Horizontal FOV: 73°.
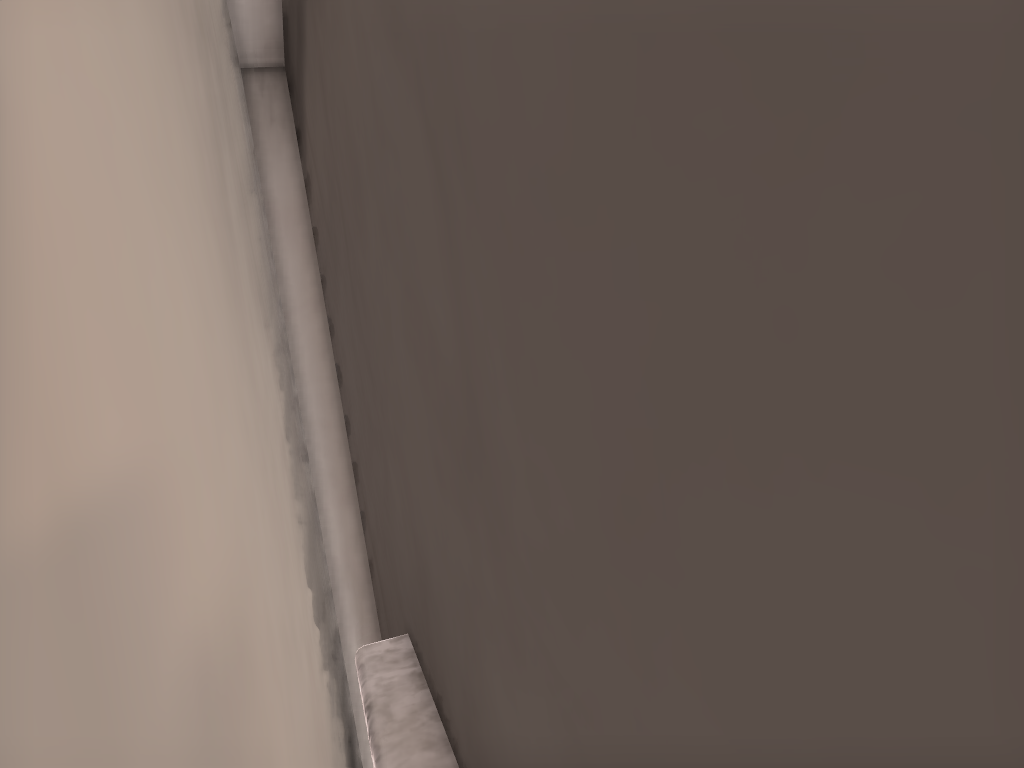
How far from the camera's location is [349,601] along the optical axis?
230.1 cm

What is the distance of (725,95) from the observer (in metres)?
0.163

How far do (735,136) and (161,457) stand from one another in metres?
0.139

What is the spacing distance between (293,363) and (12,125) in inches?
87.59

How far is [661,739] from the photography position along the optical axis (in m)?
0.260

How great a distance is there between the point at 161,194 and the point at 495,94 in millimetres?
187

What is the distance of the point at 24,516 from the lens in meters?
0.063

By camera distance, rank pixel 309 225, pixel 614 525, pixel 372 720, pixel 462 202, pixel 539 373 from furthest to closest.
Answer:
pixel 309 225 → pixel 372 720 → pixel 462 202 → pixel 539 373 → pixel 614 525

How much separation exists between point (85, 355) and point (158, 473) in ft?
0.114

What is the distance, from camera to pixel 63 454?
0.075 metres

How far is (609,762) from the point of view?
321 millimetres

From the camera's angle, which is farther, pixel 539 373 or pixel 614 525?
pixel 539 373

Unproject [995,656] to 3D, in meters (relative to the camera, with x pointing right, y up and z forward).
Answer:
(0.083, -0.047, 0.119)

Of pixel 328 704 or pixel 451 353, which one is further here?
pixel 328 704

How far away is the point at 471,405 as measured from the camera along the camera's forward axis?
470 mm

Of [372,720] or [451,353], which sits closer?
[451,353]

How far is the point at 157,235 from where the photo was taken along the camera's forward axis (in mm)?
157

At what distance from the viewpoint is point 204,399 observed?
18.5cm

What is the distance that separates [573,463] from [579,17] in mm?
171

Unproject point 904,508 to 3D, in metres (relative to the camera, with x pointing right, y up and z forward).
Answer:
(0.075, -0.024, 0.133)

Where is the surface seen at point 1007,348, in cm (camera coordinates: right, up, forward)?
(7.7, 0.6, 10.8)

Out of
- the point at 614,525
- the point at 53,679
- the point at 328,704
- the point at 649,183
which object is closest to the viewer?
the point at 53,679

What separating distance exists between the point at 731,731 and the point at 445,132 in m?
0.344
